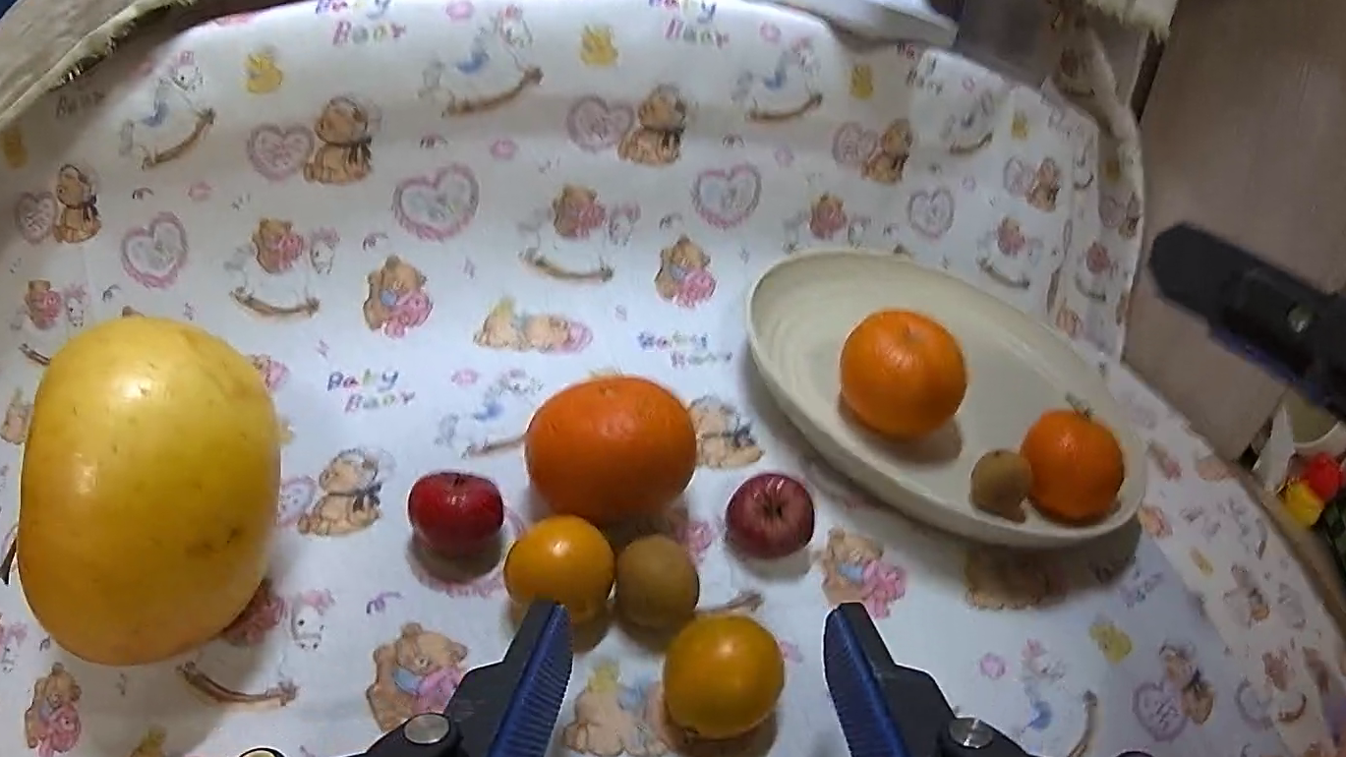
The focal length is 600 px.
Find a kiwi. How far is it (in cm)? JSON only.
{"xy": [656, 582], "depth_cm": 14.8}
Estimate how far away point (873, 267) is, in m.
0.301
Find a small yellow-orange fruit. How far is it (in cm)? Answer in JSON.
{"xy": [722, 675], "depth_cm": 12.8}
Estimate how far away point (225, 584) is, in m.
0.107
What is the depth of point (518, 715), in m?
0.080
